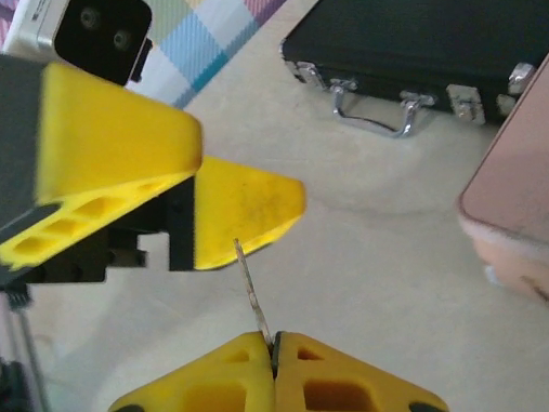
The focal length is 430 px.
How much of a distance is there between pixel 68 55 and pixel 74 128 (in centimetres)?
9.1

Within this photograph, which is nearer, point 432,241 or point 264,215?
point 264,215

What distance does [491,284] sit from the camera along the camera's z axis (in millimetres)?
298

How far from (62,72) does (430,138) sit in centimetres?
35.8

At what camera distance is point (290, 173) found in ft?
1.53

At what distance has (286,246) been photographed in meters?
0.41

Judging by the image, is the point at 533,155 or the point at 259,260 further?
the point at 259,260

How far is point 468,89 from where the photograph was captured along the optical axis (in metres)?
0.34

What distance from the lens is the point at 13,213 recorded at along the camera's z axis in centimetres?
9.4

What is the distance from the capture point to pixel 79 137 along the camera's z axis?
9.5 centimetres

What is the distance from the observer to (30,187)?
9.3 cm

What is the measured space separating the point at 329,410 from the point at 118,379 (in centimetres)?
41.5

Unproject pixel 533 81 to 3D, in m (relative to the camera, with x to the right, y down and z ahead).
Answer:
(0.166, -0.080, 0.272)

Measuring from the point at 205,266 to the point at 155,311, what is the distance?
0.929 ft

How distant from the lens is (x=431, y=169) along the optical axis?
37.7cm

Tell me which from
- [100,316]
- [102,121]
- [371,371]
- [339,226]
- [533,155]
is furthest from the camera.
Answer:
[100,316]

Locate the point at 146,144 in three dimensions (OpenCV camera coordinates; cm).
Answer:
(-3.1, -1.5, 10.1)

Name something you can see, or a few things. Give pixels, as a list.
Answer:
- key (253,301)
